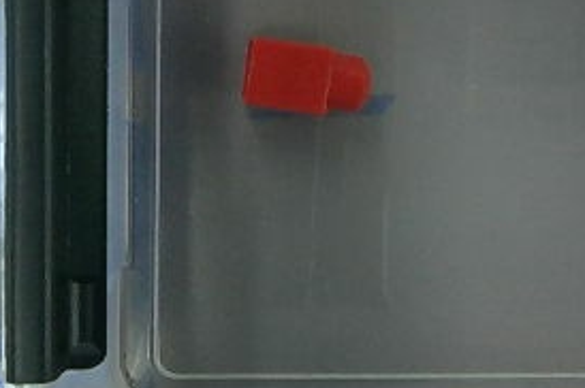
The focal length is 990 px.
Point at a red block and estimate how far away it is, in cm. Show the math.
Location: (291, 77)
Edge pixels: (302, 114), (312, 46)
Size in pixels = sqrt((312 - 302)^2 + (114 - 46)^2) = 69 px
Actual size ≈ 3.1 cm
Distance = focal length * actual size / size in pixels = 990 * 3.1 / 69 = 44.5 cm
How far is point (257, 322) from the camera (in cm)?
49.2
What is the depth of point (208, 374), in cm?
49.4
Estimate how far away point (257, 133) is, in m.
0.485
